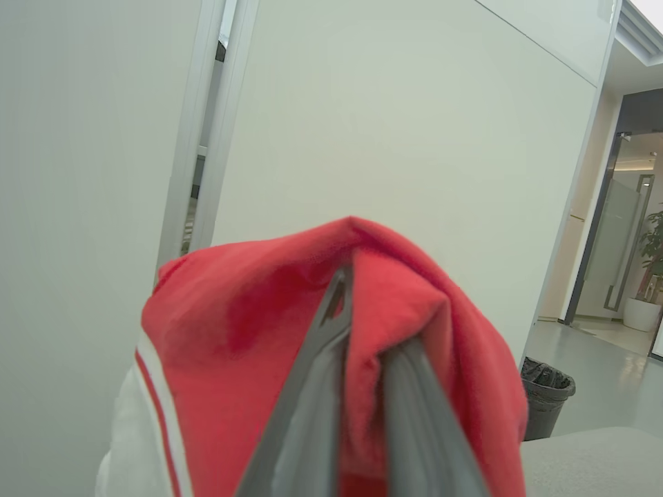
Q1. Who is nearer to the camera, pixel (626, 234) or the black bin located at (546, 404)?
A1. The black bin located at (546, 404).

Q2. What is the distance between the camera and pixel (388, 259)? No need to be exact. Say it as you would aloud.
A2. Ten centimetres.

Q3. the depth at pixel (65, 197)? No need to be exact. Say it as you would aloud.
A3. Fifty-four centimetres.

